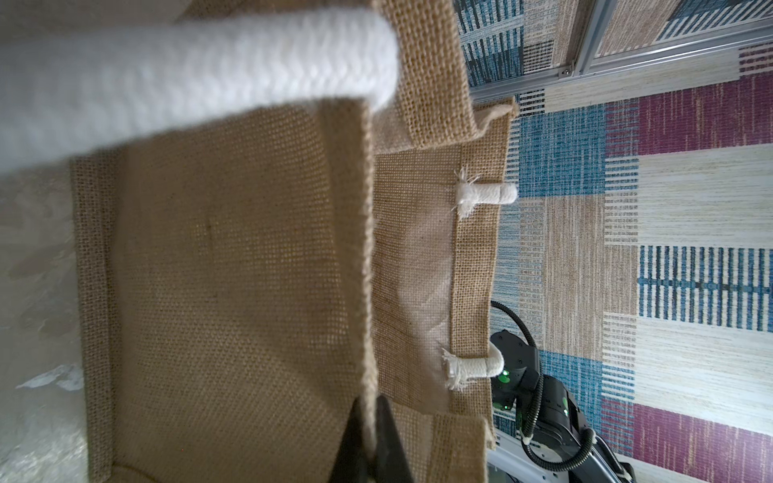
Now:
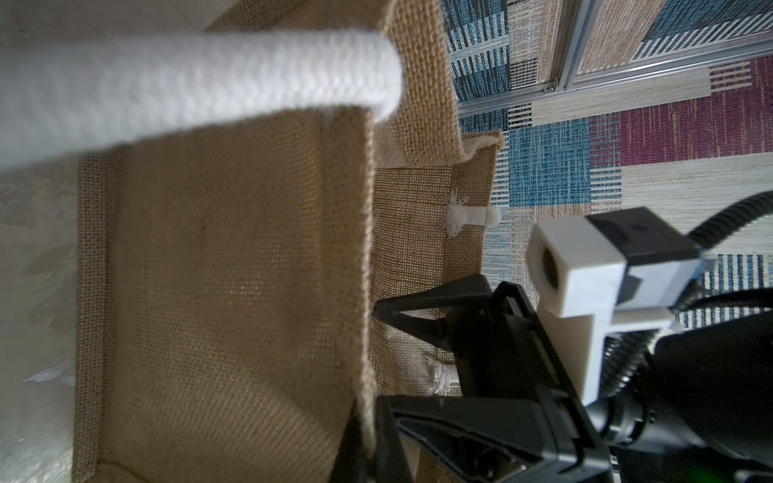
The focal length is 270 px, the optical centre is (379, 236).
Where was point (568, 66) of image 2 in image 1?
[586, 48]
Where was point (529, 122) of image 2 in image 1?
[542, 109]
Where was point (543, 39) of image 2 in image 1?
[560, 19]
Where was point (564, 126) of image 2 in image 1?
[579, 112]
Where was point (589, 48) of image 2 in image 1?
[609, 29]
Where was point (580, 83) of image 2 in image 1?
[598, 66]
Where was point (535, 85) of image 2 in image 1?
[549, 69]
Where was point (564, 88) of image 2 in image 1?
[580, 72]
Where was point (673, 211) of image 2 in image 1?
[692, 202]
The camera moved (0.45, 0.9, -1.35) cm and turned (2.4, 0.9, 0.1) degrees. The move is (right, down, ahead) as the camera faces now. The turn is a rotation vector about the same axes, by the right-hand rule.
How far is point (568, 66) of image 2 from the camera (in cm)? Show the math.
In image 1: (586, 48)
Lens distortion: small, but non-square pixels can throw off triangulation
Depth by eye ≈ 64.5 cm
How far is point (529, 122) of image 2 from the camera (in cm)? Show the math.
In image 1: (542, 109)
Lens distortion: small
Corrected for the turn = (542, 109) rotated by (-2.4, -0.9, -0.1) degrees = (533, 123)
Disparity in x = 533 − 529 = 4 px, too small to triangulate
Depth by eye ≈ 78.0 cm
